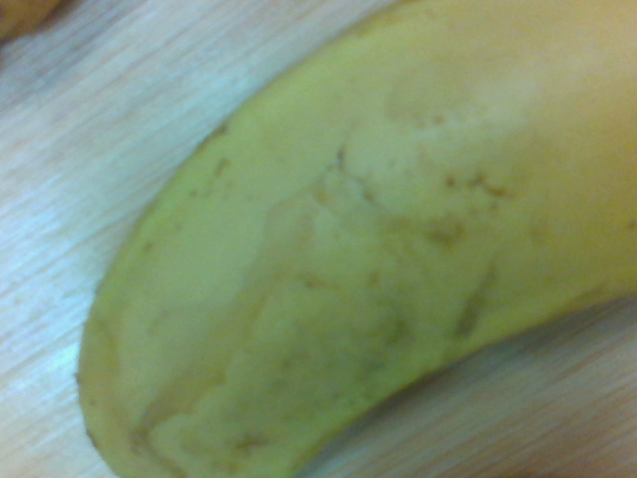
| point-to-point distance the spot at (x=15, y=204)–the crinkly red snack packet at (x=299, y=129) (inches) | not found |
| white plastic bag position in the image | no white plastic bag in view |
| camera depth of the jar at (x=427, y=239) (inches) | no jar in this image |
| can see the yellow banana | yes |
